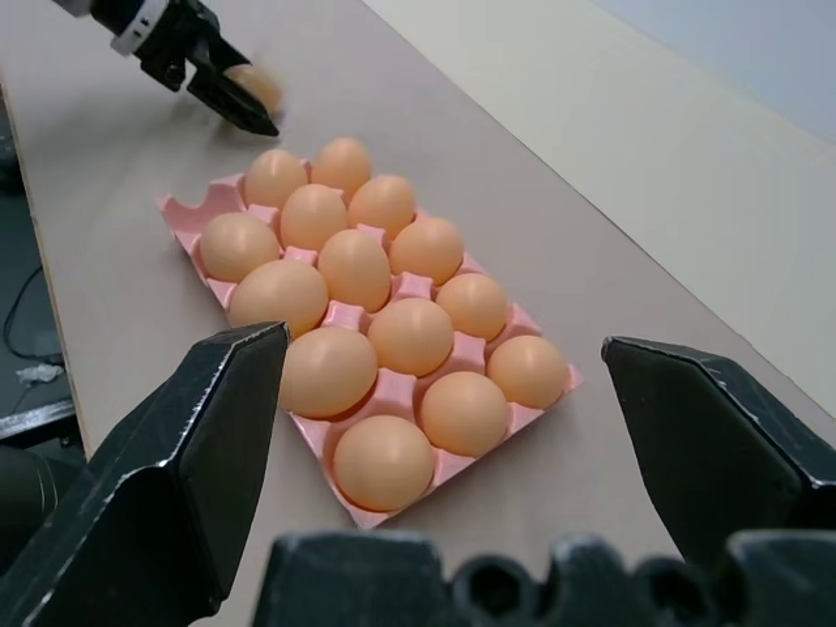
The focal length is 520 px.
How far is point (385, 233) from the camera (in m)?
0.317
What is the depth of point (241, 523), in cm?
7.2
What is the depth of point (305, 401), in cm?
22.5
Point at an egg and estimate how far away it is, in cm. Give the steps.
Location: (384, 457)
Endpoints: (349, 498), (418, 429)
Size in pixels = sqrt((418 - 349)**2 + (498 - 429)**2) = 98 px
Actual size ~ 4.0 cm
Distance from the camera = focal length * actual size / size in pixels = 520 * 4.0 / 98 = 21.2 cm
